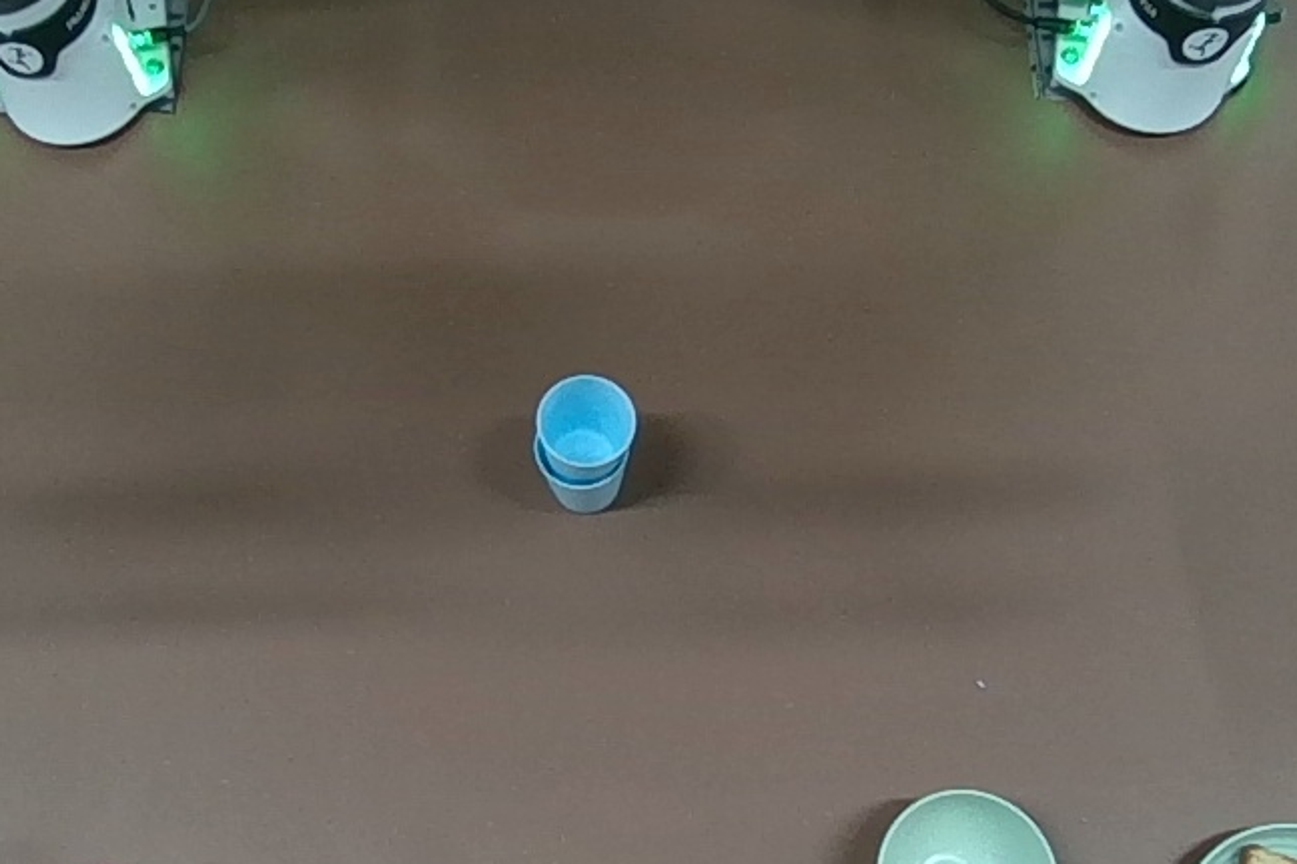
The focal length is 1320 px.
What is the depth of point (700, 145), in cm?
125.1
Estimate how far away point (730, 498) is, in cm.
113.9
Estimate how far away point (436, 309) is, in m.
1.209
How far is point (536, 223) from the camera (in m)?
1.230
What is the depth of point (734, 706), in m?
1.073
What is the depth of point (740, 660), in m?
1.086
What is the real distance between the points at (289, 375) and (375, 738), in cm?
34.6
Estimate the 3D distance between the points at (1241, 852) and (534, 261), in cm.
77.4
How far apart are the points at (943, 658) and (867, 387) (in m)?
0.253
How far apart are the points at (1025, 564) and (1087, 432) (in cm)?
14.0
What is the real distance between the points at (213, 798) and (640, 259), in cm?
60.5
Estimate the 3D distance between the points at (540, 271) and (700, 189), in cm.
17.0
